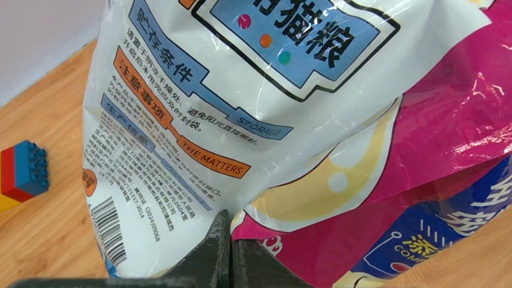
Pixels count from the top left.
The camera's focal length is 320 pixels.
**Question:** Tell me the actual length of the blue brick. In cm, please. No need to be exact.
**Answer:** 7 centimetres.

**Question:** Tell me how far into the scene the blue brick sits, measured from the camera. In cm, please. No need to be exact.
**Answer:** 38 centimetres.

